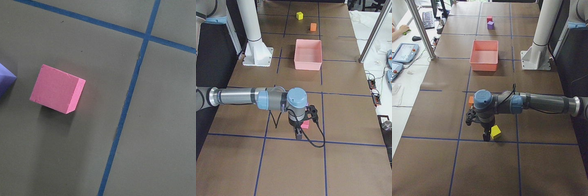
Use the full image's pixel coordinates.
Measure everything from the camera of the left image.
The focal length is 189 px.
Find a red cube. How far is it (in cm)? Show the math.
Position in the image: (57, 88)
Edges: (50, 108), (64, 71)
Apparent size = sqrt((64 - 50)**2 + (108 - 71)**2) = 40 px
Real size ~ 5.8 cm
Distance = focal length * real size / apparent size = 189 * 5.8 / 40 = 27.4 cm
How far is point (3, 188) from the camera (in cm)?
35.8
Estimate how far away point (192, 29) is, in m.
0.35
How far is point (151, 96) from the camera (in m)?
0.36
